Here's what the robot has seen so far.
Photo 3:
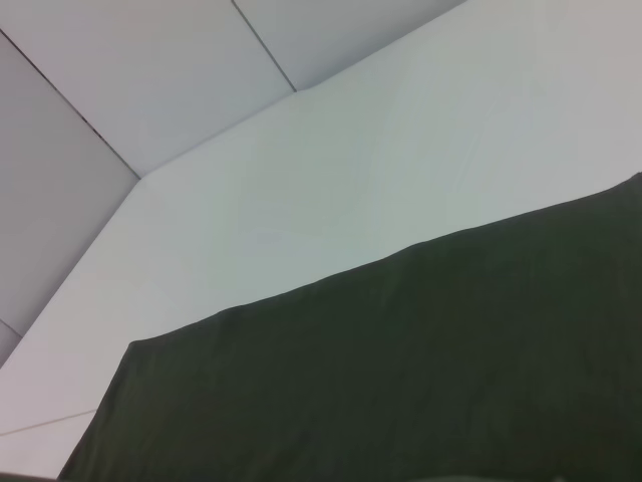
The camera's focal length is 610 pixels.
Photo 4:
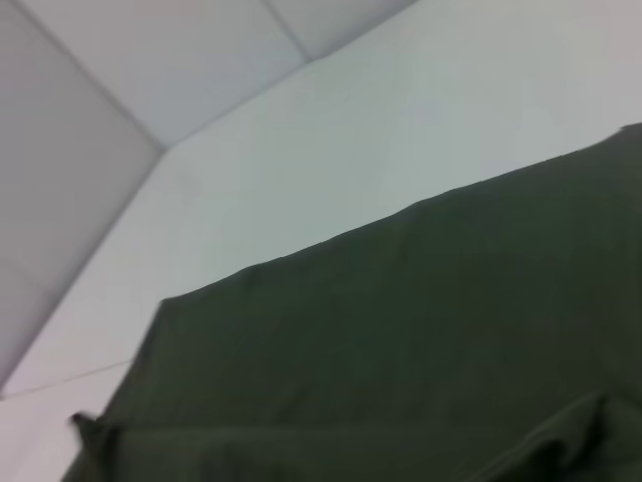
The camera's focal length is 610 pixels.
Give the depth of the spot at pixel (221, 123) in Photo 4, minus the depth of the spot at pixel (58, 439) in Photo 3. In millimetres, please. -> 526
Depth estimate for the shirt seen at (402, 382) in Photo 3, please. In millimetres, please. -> 380
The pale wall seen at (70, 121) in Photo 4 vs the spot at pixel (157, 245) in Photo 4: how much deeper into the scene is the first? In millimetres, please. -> 220
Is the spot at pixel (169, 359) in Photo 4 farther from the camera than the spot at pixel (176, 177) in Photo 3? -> no
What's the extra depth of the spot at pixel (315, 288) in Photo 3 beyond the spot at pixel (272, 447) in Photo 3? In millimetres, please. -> 115
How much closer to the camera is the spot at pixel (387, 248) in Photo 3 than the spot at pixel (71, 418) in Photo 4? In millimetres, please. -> 137
